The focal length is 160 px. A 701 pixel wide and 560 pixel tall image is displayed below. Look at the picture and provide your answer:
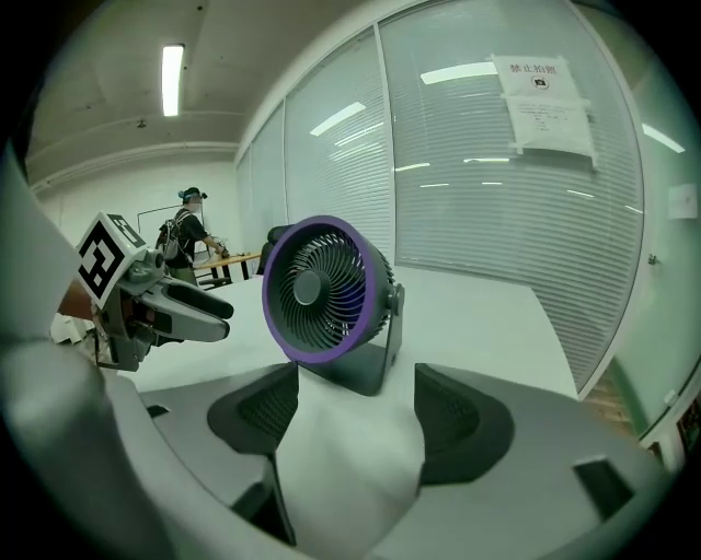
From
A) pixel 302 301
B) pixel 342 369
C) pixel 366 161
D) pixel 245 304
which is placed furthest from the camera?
pixel 366 161

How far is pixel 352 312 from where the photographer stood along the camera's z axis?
0.151 meters

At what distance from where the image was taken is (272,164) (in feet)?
4.777

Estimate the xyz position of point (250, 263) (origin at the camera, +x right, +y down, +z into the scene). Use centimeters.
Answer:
(-182.1, -38.1, 263.6)

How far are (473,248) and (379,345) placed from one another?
1.953ft

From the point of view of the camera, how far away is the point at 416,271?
0.686 meters

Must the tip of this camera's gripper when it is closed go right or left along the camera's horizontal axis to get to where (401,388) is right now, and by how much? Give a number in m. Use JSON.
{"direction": "right", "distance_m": 0.064}

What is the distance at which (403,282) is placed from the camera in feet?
1.827

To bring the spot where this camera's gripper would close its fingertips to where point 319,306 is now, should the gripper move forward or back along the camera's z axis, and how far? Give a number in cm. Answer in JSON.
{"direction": "forward", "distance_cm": 5.4}

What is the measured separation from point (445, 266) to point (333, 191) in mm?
812

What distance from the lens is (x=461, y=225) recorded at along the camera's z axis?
0.584 metres

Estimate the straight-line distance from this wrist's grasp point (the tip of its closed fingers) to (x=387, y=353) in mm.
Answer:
77

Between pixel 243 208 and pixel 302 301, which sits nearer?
pixel 302 301

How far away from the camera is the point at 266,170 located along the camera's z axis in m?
1.566

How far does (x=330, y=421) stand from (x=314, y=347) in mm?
80

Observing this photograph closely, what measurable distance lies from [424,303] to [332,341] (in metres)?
0.310

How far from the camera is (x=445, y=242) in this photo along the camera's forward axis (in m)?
0.648

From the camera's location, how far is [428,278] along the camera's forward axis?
59.4 centimetres

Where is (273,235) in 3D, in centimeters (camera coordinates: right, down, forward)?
(-70.8, -43.2, 134.6)

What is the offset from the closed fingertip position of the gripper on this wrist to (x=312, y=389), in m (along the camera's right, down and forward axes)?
(-0.042, 0.075, 0.071)

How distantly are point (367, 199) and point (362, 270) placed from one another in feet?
2.742

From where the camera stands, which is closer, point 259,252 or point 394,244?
point 394,244

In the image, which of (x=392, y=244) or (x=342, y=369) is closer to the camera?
(x=342, y=369)

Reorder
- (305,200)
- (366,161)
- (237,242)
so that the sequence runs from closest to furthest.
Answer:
1. (366,161)
2. (305,200)
3. (237,242)

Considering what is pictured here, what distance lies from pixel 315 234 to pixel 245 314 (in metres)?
0.321

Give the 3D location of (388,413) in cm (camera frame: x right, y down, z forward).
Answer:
(3.6, 13.5, 14.5)

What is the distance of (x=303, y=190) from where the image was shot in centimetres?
119.7
